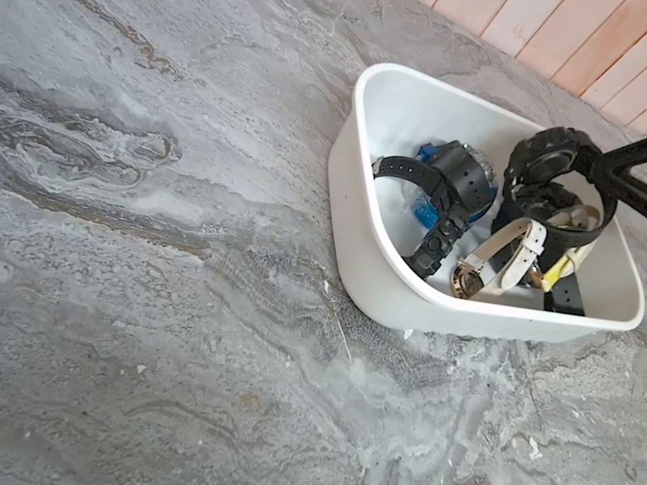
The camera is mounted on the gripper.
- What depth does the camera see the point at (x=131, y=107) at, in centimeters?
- Roughly 27.3cm.
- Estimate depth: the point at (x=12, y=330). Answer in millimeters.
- Roughly 198mm.
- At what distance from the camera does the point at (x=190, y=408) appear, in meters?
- Roughly 0.212m.
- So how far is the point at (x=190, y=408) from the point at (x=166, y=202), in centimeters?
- Roughly 10.4cm.
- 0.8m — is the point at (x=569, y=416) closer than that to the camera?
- Yep.
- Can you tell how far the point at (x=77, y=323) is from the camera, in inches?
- Roughly 8.2in.
